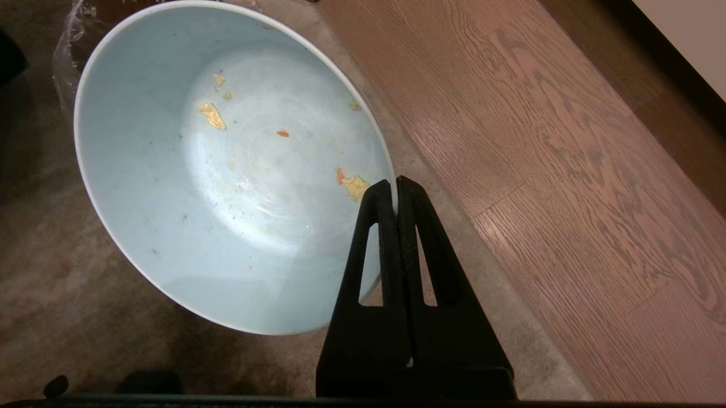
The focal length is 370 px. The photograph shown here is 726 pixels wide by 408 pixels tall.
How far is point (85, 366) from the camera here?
2.098 feet

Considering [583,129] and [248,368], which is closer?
[248,368]

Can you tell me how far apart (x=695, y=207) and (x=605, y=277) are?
0.835ft

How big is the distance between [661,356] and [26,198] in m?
1.251

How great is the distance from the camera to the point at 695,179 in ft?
2.483

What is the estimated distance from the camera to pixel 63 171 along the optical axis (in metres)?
0.711

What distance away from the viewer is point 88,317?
65.6cm

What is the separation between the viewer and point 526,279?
702mm

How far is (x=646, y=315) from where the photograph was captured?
2.291 ft

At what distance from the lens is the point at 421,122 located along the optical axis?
762mm

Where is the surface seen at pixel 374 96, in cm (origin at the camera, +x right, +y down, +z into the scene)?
(2.7, -23.0, 76.4)

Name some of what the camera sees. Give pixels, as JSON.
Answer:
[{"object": "pale blue dish", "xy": [226, 170]}]

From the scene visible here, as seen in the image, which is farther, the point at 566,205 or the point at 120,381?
the point at 566,205

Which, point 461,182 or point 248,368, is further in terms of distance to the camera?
point 461,182

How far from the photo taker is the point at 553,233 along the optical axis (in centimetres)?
72.4

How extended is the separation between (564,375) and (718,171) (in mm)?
552

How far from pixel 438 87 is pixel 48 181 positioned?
2.635 ft

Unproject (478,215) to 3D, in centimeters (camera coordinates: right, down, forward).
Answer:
(23.4, 1.8, 72.4)
